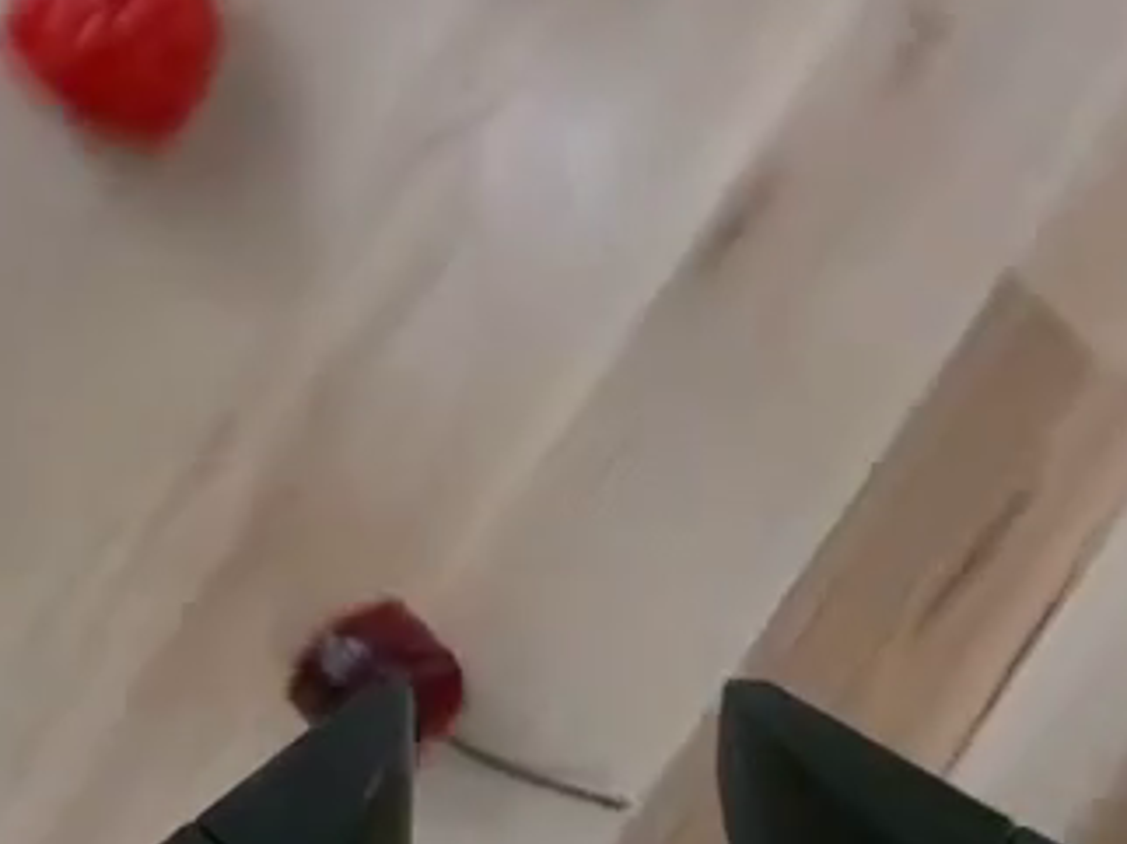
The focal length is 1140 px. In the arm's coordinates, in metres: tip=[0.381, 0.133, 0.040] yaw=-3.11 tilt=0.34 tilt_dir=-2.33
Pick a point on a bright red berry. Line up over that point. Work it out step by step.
Bright red berry: pixel (113, 15)
Where the gripper would land: (472, 643)
Gap right in the picture ≈ -0.043 m
Gap up in the picture ≈ 0.074 m
Picture right, in the arm's axes = (cos(yaw), sin(yaw)) = (cos(-3.11), sin(-3.11)) = (-1.000, -0.032)
Picture up, in the arm's axes = (-sin(yaw), cos(yaw)) = (0.032, -1.000)
Move = gap right × picture right + gap up × picture up = -0.043 × (-1.000, -0.032) + 0.074 × (0.032, -1.000) = (0.045, -0.073) m
Target = tip + move = (0.381, 0.133) + (0.045, -0.073) = (0.426, 0.060) m
Distance to move = √(0.045² + (-0.073)²) = 0.086 m
Already lined up (within 0.02 m)? 0.086 ≥ 0.02, so no
